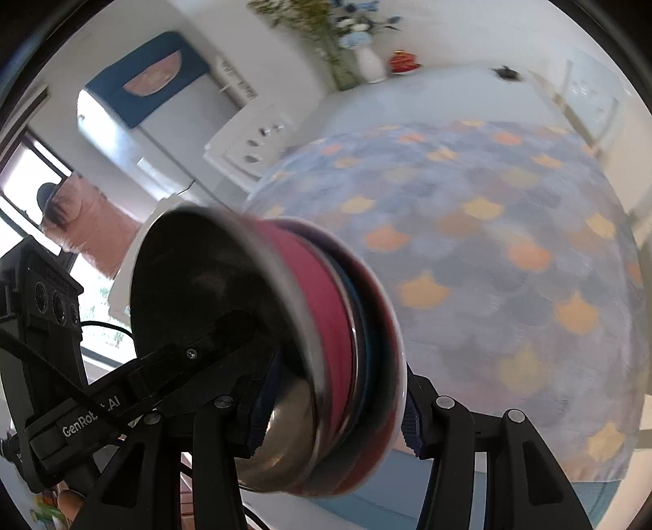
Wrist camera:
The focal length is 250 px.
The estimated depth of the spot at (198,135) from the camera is 910 mm.
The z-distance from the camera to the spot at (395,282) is 291 mm.
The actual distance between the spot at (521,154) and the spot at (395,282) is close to 319 mm.
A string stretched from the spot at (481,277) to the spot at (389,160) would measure 281 mm.
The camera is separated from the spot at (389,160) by 404 mm.
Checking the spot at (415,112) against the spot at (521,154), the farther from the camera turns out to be the spot at (415,112).
